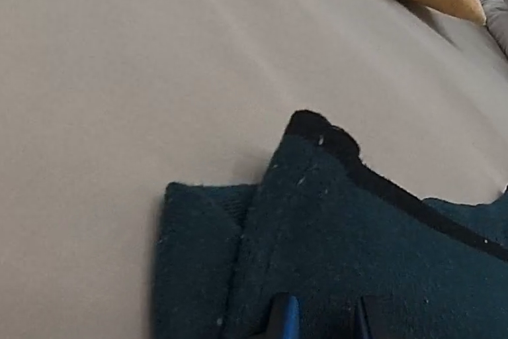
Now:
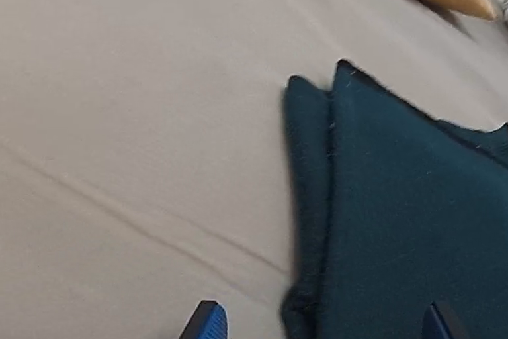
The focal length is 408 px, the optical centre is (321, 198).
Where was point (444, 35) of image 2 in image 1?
[424, 42]
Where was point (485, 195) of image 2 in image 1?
out of view
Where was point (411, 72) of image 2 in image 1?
[386, 111]
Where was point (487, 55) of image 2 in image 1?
[473, 67]
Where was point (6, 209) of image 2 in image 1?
out of view
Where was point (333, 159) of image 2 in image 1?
out of view
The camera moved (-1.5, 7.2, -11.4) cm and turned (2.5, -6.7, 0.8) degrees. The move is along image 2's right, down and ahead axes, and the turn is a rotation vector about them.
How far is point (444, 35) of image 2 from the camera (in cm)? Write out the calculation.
Same point in image 1: (424, 42)
Lens distortion: too large to triangulate
Depth ~ 49.4 cm
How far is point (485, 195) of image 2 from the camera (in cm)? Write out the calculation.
Same point in image 1: out of view, so can't triangulate
Depth ~ 26.6 cm
